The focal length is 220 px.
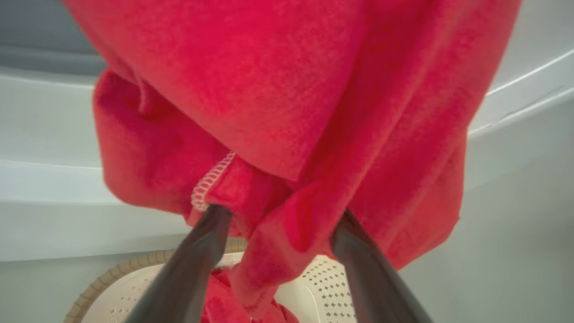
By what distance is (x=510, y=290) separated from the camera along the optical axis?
20.16 inches

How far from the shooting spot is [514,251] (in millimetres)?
577

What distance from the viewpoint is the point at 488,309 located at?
47.0 cm

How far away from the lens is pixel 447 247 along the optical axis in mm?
509

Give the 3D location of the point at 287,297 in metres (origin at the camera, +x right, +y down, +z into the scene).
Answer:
(0.001, 0.200, 0.314)

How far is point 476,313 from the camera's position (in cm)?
45.5

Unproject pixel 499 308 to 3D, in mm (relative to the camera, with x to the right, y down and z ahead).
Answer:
(505, 347, 480)

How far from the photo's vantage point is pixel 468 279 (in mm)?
489

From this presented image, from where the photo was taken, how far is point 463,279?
48.4 centimetres

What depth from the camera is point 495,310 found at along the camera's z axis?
474 millimetres

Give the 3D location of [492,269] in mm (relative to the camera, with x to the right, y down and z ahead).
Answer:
(518, 271, 523)

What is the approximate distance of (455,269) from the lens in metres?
0.49
